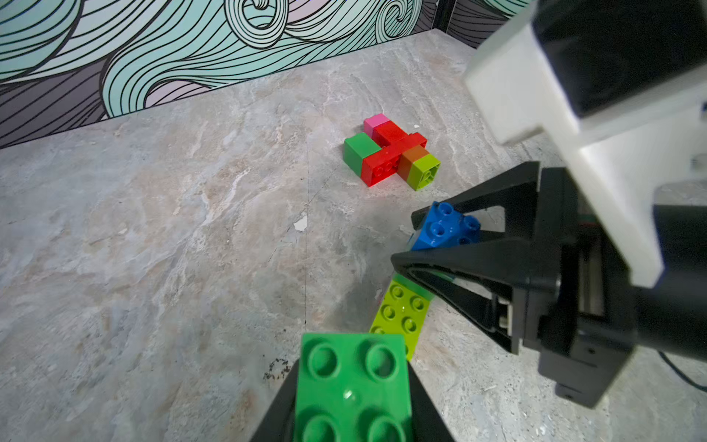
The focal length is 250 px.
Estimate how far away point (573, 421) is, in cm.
19.9
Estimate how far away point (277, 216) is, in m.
0.291
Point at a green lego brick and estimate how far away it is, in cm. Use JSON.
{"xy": [352, 402], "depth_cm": 6.5}
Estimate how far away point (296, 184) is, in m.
0.318
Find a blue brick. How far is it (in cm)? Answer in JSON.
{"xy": [450, 229], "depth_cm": 14.8}
